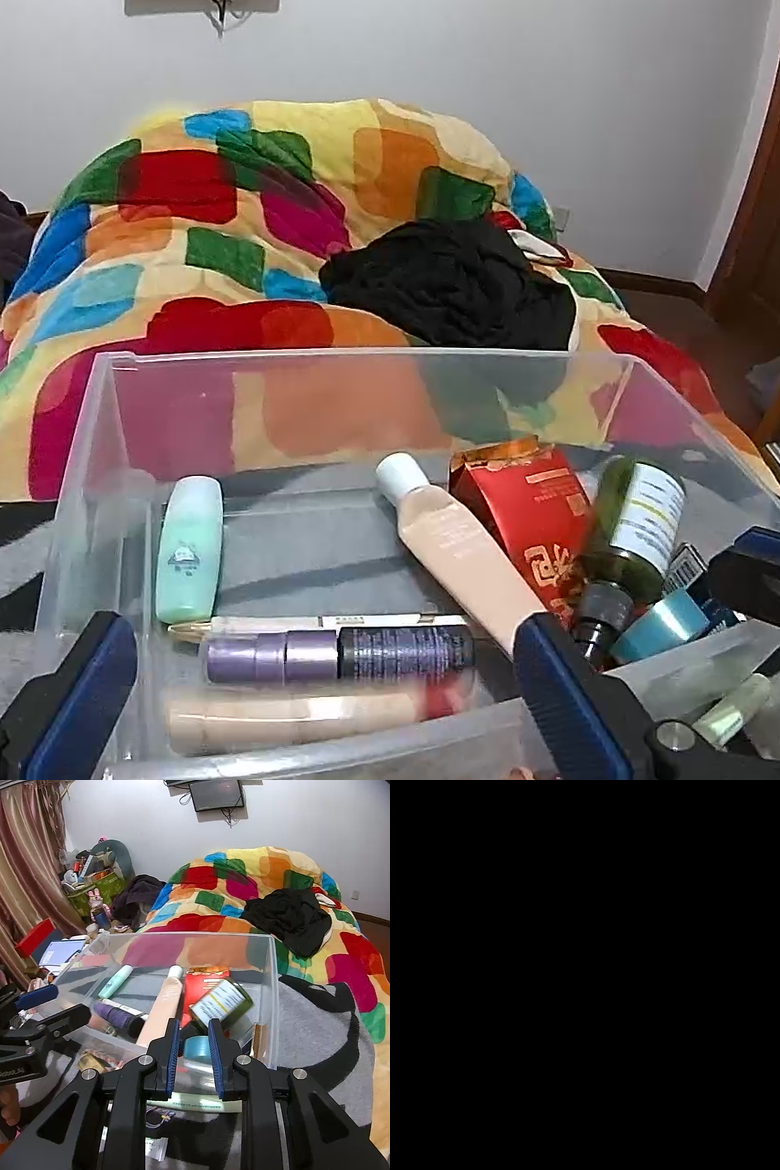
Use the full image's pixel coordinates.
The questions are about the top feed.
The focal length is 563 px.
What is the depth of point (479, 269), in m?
0.66
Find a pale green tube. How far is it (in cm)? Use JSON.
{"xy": [732, 711], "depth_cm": 16.0}
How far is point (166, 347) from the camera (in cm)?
42.9
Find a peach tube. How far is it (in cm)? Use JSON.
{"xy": [461, 548], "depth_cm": 21.4}
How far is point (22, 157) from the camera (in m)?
1.27
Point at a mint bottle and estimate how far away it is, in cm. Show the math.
Location: (191, 548)
Endpoints: (157, 548), (222, 553)
Size in pixels = sqrt((222 - 157)^2 + (553 - 548)^2) = 65 px
Real size: about 2.5 cm
Depth = focal length * real size / size in pixels = 563 * 2.5 / 65 = 21.7 cm
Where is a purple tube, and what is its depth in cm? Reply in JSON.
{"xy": [335, 652], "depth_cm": 16.8}
